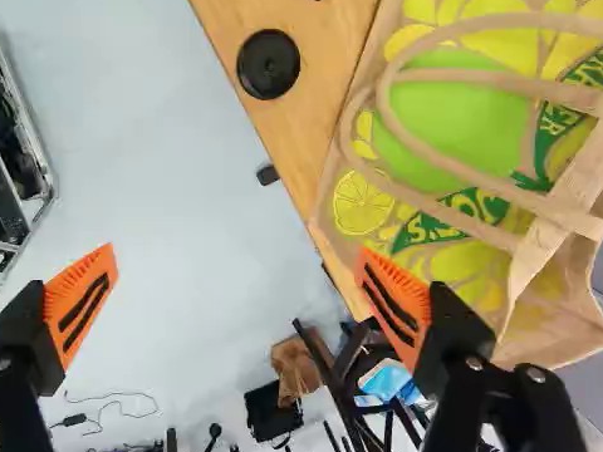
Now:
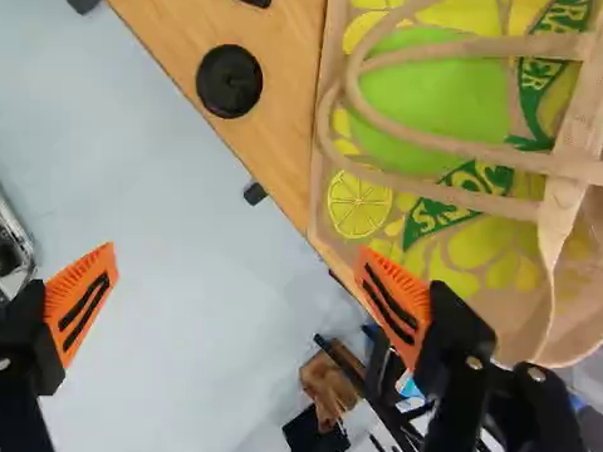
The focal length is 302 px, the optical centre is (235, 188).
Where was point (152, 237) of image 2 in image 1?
[162, 195]
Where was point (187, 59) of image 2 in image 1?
[234, 36]
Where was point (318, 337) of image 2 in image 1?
[296, 321]
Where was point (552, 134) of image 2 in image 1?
[552, 179]
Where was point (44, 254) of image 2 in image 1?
[62, 188]
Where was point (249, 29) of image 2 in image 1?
[298, 18]
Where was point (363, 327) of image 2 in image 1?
[342, 323]
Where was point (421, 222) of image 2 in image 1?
[413, 233]
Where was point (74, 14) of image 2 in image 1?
out of view
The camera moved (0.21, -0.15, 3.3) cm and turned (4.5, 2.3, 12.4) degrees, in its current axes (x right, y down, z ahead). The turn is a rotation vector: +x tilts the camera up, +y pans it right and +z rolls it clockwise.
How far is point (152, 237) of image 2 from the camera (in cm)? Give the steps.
Same point in image 1: (162, 195)
Lens distortion: small
Corrected for the turn = (162, 195) rotated by (-4.5, -2.3, -12.4) degrees = (154, 236)
Shift in x = 154 - 152 = 2 px, too small to triangulate
Depth by eye ≈ 118.0 cm
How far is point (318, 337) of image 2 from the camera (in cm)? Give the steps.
Same point in image 1: (296, 321)
Lens distortion: small
Corrected for the turn = (296, 321) rotated by (-4.5, -2.3, -12.4) degrees = (316, 333)
Shift in y = 333 - 337 = -4 px, too small to triangulate
Depth by eye ≈ 166.7 cm
